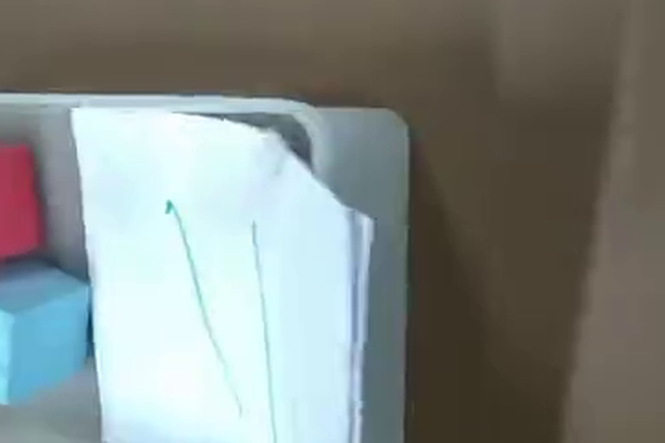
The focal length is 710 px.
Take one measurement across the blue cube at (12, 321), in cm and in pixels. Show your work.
Physical span ≈ 8.3 cm
Edges: (12, 262), (12, 403)
Span in the image = 403 - 262 = 141 px
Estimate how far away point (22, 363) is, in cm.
39.9
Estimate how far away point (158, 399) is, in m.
0.431
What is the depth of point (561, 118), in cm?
29.2
